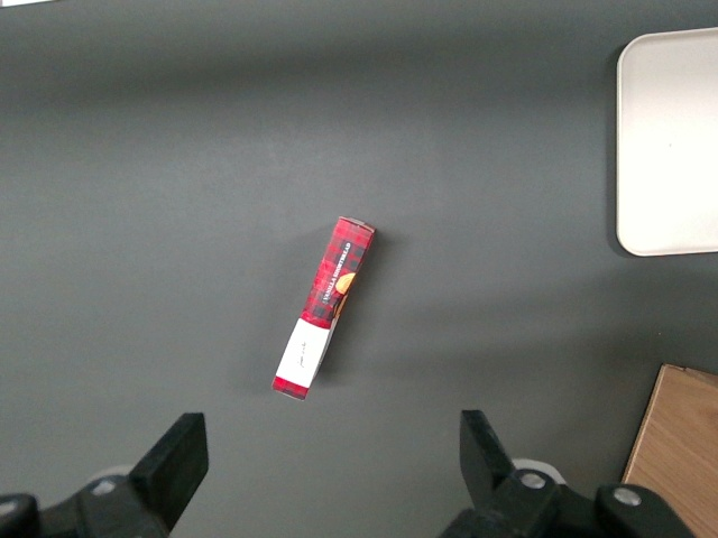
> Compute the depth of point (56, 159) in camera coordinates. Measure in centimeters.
55.0 cm
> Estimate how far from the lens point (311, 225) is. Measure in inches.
21.7 in
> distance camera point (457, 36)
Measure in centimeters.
51.9 cm
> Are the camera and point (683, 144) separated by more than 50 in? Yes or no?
no
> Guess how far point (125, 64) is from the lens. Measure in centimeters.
53.4 cm
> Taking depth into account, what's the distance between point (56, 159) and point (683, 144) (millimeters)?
783 mm
